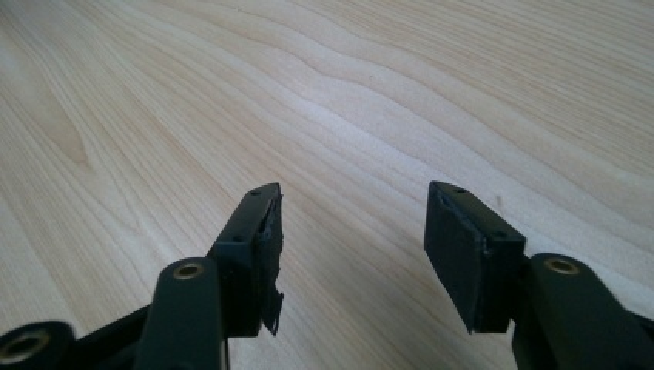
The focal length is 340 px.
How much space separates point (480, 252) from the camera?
0.07 m

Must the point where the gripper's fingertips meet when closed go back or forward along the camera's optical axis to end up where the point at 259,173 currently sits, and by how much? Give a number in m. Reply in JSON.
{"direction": "forward", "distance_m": 0.030}

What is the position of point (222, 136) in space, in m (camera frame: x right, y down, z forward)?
(-0.047, -0.022, 0.153)

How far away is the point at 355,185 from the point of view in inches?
5.22

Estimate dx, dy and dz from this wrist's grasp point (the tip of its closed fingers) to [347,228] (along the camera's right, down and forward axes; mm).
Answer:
(-1, 10, 14)

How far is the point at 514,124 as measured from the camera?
0.13 m

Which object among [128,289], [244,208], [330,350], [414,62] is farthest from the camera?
[414,62]

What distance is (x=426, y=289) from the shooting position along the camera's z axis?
113mm

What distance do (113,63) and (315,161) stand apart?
0.14 metres

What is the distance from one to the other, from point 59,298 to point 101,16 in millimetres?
169

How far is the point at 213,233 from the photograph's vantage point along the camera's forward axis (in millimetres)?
135

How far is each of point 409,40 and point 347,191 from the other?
0.08m

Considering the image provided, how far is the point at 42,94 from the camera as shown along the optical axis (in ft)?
0.61

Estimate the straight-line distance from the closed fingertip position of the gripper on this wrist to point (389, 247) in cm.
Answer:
2.3

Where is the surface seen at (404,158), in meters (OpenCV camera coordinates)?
(0.031, -0.011, 0.134)

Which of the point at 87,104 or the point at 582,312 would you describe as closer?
the point at 582,312

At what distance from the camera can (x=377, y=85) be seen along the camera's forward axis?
15.0 centimetres

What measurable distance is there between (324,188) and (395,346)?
0.202ft

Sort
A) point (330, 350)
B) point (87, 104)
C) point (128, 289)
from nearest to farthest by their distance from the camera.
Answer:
point (330, 350) → point (128, 289) → point (87, 104)

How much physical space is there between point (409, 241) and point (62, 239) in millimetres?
147

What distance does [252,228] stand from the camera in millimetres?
73

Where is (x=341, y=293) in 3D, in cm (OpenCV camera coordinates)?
(0.5, 3.8, 11.8)

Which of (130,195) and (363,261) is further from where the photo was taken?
(130,195)

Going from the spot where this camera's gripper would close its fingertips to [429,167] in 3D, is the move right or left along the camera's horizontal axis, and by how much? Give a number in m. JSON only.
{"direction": "right", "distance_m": 0.031}

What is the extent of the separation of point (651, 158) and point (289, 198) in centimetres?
13.2

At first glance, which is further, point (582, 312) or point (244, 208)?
point (244, 208)

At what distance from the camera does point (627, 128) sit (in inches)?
4.86
